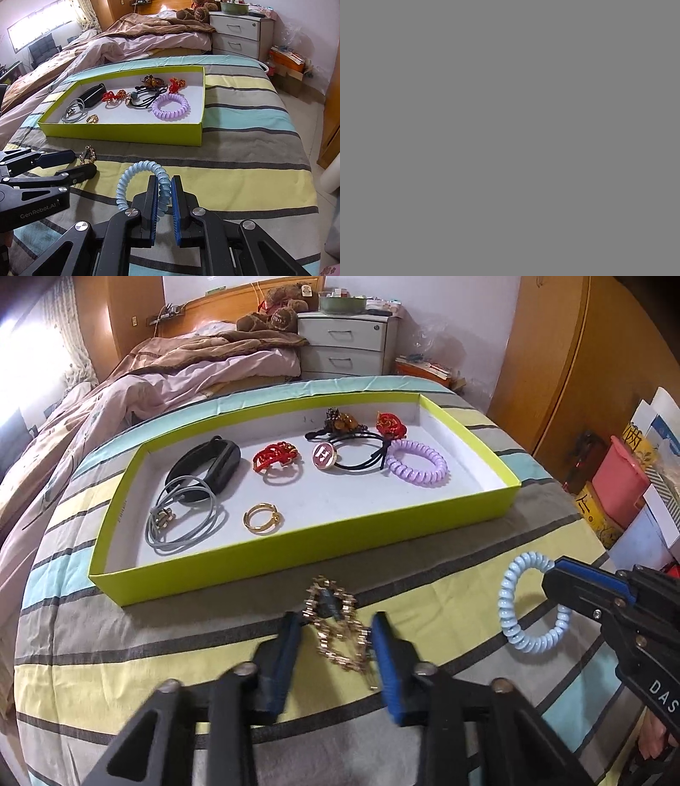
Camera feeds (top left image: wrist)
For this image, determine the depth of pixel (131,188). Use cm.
15.5 cm
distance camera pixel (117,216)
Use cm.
7.3 cm
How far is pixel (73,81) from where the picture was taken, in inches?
16.2 in
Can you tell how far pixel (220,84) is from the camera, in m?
0.261 m
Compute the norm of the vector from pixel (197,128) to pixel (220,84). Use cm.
14.5 cm
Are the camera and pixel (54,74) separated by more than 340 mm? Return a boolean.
True
